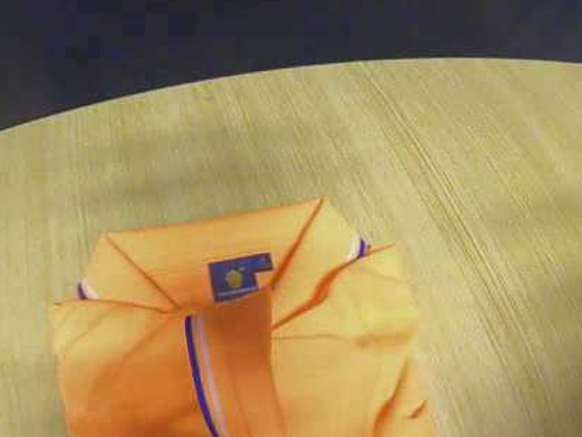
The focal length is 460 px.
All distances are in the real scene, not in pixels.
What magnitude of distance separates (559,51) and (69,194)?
56.8 centimetres

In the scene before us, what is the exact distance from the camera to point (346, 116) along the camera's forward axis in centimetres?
37.8

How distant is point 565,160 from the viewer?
14.77 inches

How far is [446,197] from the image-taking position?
0.34 meters

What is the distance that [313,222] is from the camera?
11.93 inches

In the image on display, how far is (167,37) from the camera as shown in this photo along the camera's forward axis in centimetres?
32.4

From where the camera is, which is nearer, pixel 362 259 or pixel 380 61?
pixel 362 259

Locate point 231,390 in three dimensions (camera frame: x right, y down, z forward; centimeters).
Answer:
(-2.1, 7.0, 15.2)

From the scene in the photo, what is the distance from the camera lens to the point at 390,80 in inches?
16.15

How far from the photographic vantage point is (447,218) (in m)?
0.33

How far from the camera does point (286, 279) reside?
0.898 feet

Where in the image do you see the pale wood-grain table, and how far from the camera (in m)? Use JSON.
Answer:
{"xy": [558, 303], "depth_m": 0.291}

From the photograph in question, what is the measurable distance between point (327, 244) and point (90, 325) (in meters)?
0.16

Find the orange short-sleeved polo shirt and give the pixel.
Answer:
[259, 389]

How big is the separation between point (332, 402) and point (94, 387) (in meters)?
0.14

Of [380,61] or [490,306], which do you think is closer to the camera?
[490,306]

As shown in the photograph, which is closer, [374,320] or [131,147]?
[374,320]

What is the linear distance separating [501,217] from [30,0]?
392mm

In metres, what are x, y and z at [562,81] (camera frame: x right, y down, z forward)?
(0.320, -0.197, 0.451)
